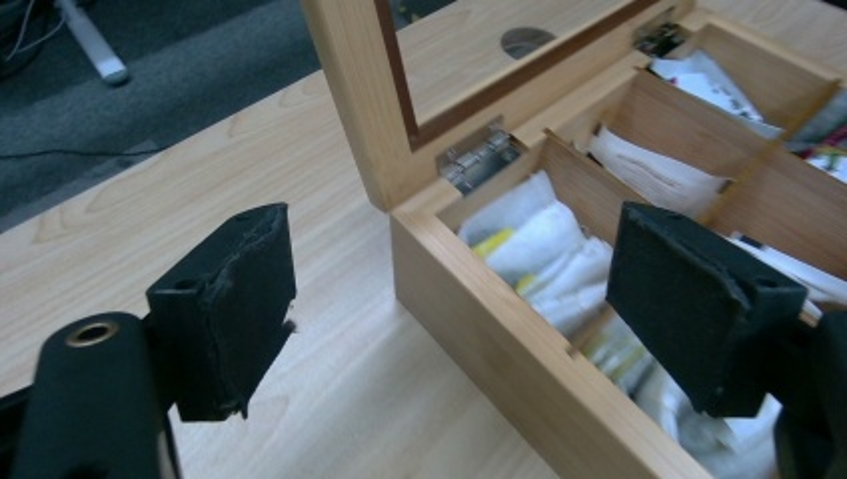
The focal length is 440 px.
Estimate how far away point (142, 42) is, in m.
1.410
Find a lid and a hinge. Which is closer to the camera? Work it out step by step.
Lid: at (480, 64), depth ≈ 33.3 cm
Hinge: at (484, 154), depth ≈ 18.2 cm
Depths: 18.2 < 33.3
Closer to the camera: hinge
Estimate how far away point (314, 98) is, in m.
0.308
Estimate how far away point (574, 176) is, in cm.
18.8
